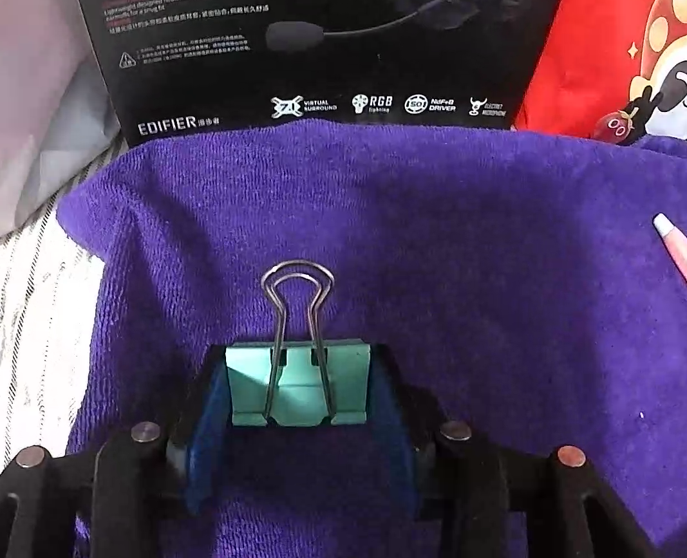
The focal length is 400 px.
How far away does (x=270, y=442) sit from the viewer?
0.372ft

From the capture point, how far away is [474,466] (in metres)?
0.066

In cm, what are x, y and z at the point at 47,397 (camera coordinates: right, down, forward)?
(-11.0, 4.8, 11.4)

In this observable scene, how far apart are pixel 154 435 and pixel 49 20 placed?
15.3 centimetres

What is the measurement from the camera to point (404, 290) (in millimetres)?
143

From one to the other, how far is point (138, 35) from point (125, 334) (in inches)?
4.49

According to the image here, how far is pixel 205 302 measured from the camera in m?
0.124

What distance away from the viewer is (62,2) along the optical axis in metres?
0.095

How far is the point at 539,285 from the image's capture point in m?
0.150

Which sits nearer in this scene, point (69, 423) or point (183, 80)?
point (69, 423)

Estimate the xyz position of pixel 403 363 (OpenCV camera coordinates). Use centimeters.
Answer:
(2.0, 2.8, 13.1)

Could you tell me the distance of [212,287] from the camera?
127 mm

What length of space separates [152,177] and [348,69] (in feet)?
0.310

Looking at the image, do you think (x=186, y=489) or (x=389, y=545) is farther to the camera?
(x=389, y=545)

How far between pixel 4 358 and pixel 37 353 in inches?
0.73

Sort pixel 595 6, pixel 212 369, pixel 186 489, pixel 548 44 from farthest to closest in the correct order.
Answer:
pixel 548 44, pixel 595 6, pixel 212 369, pixel 186 489

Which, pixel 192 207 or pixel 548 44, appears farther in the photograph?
pixel 548 44

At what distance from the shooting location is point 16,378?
115 millimetres

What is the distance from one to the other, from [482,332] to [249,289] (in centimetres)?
8.6

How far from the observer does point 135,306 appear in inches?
4.08

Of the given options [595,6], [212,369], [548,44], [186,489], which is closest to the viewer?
[186,489]

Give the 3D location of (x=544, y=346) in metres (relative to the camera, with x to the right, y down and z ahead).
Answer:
(0.078, 0.027, 0.138)

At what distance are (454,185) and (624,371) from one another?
110mm
